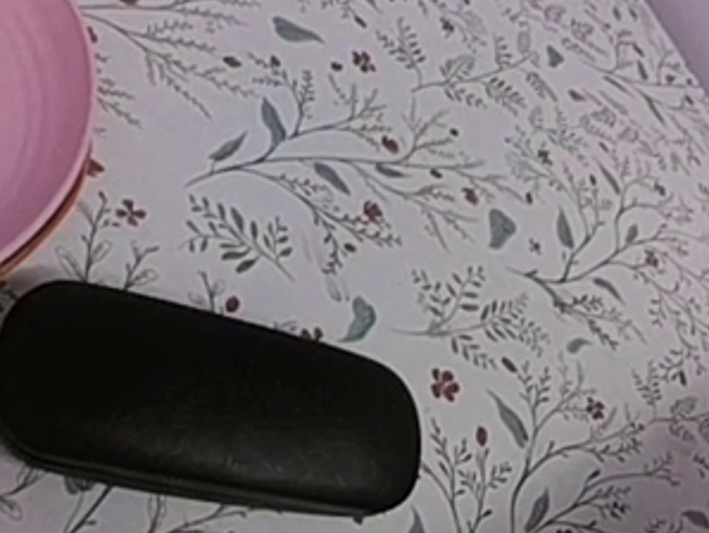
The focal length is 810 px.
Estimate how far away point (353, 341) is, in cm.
34.8
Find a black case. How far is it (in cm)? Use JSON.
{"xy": [117, 389], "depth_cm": 23.4}
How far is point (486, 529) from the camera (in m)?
0.345
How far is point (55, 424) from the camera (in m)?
0.220
